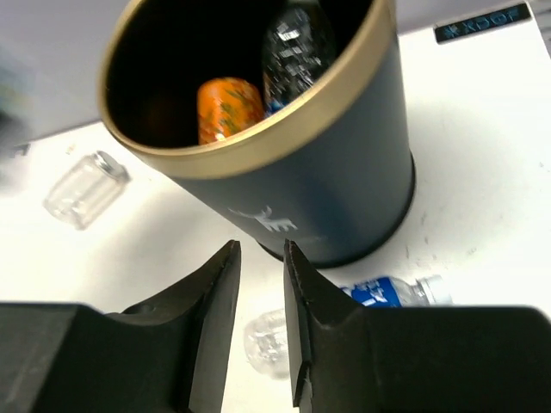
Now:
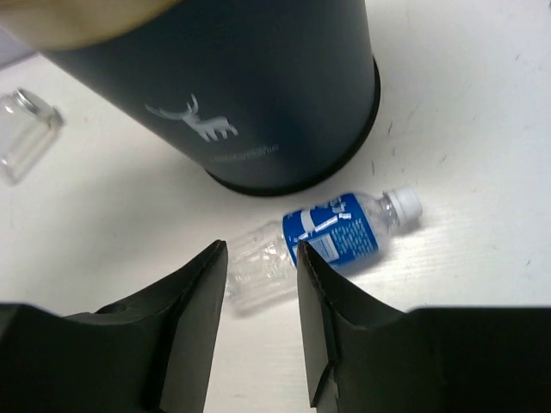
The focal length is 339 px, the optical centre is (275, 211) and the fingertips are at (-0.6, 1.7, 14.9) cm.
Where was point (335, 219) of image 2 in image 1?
[373, 301]
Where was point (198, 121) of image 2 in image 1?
[267, 220]
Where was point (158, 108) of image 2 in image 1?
[238, 210]
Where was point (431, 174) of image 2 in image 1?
[461, 263]
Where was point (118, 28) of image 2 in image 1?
[222, 173]
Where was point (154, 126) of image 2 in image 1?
[229, 217]
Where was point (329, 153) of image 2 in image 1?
[367, 238]
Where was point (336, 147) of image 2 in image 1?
[373, 234]
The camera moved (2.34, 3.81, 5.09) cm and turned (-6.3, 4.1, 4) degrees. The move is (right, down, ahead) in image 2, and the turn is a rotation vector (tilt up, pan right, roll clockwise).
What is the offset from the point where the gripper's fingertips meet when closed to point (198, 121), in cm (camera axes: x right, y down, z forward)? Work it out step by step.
In image 1: (267, 220)
Lens distortion: small
Corrected for the turn = (267, 220) rotated by (6.3, -4.1, -4) degrees = (242, 184)
Shift in y = 184 - 121 = 63 px
Pixels from centre = 184 - 211 = -27 px
Depth = (focal length * move down - pixels from centre * move ahead) / shift = (339 * 3.81 - (-27) * 5.09) / 63 = (1291.59 - (-137.43)) / 63 = 1429.02 / 63 = 22.7 cm
Right of the camera = (x - centre x) * depth / focal length = (198 - 275) * 22.7 / 339 = -5.2 cm
Down from the camera = (y - centre y) * depth / focal length = (121 - 211) * 22.7 / 339 = -6.0 cm
From the fingertips = (right, down, depth) - fingertips = (-5.2, -6.0, 22.7) - (-0.6, 1.7, 14.9) = (-4.6, -7.7, 7.8) cm
Between the fingers? no
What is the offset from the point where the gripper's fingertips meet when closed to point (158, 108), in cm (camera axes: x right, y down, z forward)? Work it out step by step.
In image 1: (238, 210)
Lens distortion: small
Corrected for the turn = (238, 210) rotated by (6.3, -4.1, -4) degrees = (212, 176)
Shift in y = 176 - 108 = 68 px
Pixels from centre = 176 - 211 = -35 px
Depth = (focal length * move down - pixels from centre * move ahead) / shift = (339 * 3.81 - (-35) * 5.09) / 68 = (1291.59 - (-178.15)) / 68 = 1469.74 / 68 = 21.6 cm
Right of the camera = (x - centre x) * depth / focal length = (158 - 275) * 21.6 / 339 = -7.5 cm
Down from the camera = (y - centre y) * depth / focal length = (108 - 211) * 21.6 / 339 = -6.6 cm
From the fingertips = (right, down, depth) - fingertips = (-7.5, -6.6, 21.6) - (-0.6, 1.7, 14.9) = (-6.9, -8.3, 6.7) cm
Between the fingers? no
